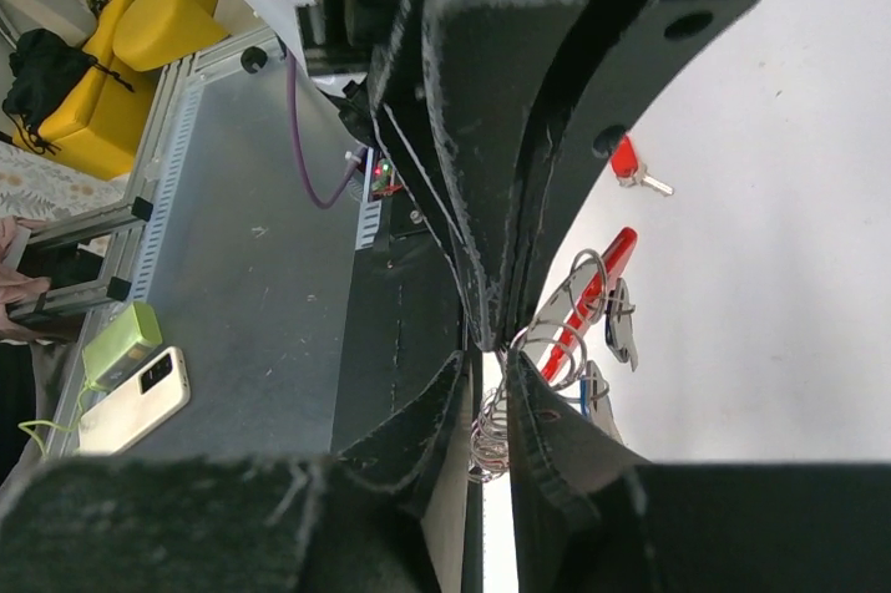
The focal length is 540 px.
Prompt: The arm must reach the phone, starting from the key near (629, 168); which direction across the image is that, right or left?
Response: Left.

Prompt: If you flipped this picture across its vertical axis, on which side of the phone would the key near (629, 168) be: right or left?
Response: Left.

Prompt: Treating the picture as a map oriented with south at the top, which is further south: the key near (629, 168) or the phone?
Response: The key.

